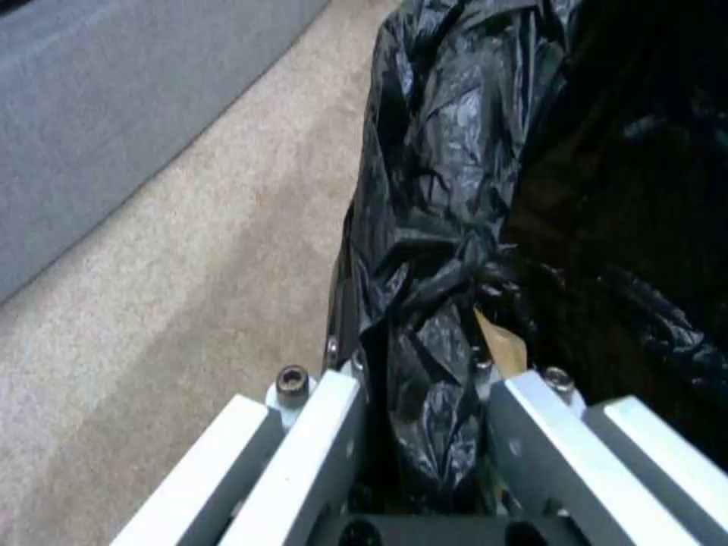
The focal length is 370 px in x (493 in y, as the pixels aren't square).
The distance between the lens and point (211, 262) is 45cm.
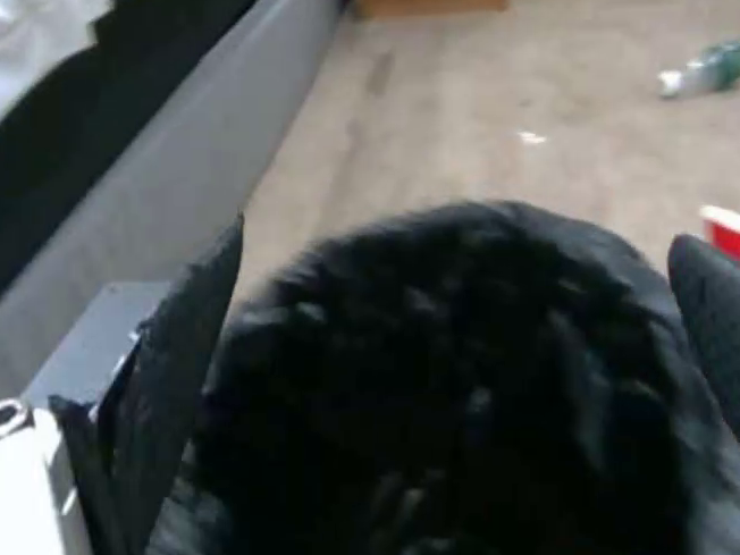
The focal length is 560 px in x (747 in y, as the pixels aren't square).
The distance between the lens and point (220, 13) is 89cm.
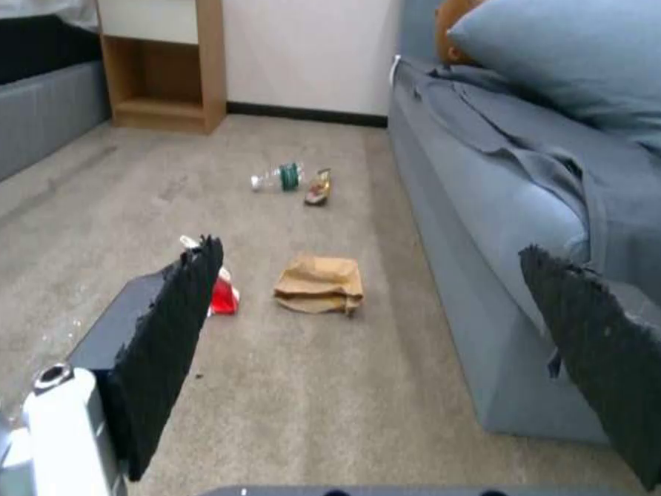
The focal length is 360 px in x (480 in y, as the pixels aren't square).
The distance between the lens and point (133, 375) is 7cm.
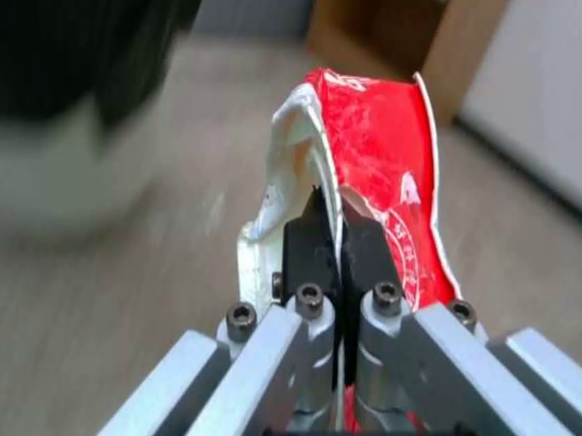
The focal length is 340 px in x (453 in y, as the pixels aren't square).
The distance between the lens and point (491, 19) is 88cm.
